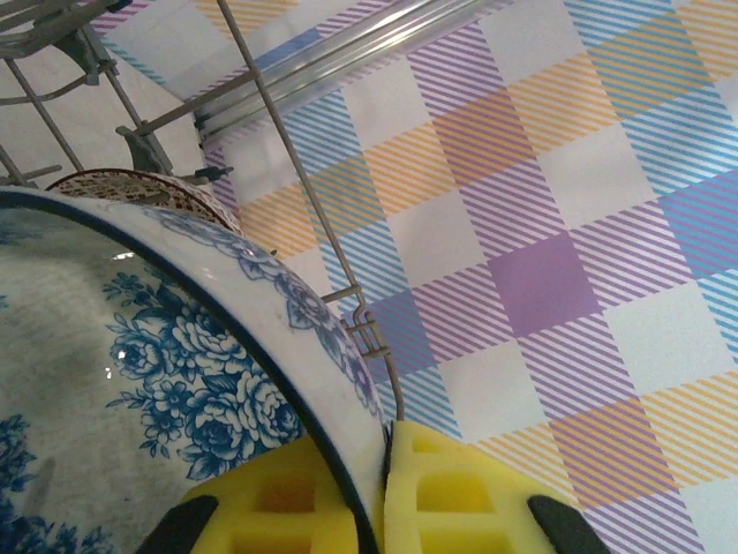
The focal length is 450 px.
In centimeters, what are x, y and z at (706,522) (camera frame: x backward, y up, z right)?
(-41.3, -22.4, 31.5)

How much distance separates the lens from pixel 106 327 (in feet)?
0.404

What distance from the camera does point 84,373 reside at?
126 millimetres

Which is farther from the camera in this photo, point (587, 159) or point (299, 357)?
point (587, 159)

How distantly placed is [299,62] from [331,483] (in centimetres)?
56.1

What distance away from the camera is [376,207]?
0.531 meters

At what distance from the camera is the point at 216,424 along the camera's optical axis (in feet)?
0.437

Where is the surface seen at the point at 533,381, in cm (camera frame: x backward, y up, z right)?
(-46.5, -10.6, 17.5)

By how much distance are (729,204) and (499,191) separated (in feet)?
0.699

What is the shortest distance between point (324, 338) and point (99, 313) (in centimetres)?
7.8

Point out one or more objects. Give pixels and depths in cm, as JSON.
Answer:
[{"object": "blue-and-white bowl", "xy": [138, 380], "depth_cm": 13.2}]

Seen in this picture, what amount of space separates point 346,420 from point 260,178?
0.548 metres

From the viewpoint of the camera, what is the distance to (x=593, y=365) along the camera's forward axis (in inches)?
17.74

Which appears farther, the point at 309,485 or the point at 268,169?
the point at 268,169

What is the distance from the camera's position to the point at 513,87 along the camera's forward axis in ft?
1.634

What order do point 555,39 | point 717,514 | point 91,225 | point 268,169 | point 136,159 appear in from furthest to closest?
point 268,169 → point 555,39 → point 717,514 → point 136,159 → point 91,225

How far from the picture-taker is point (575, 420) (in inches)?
17.72

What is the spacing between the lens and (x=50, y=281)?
0.109 m
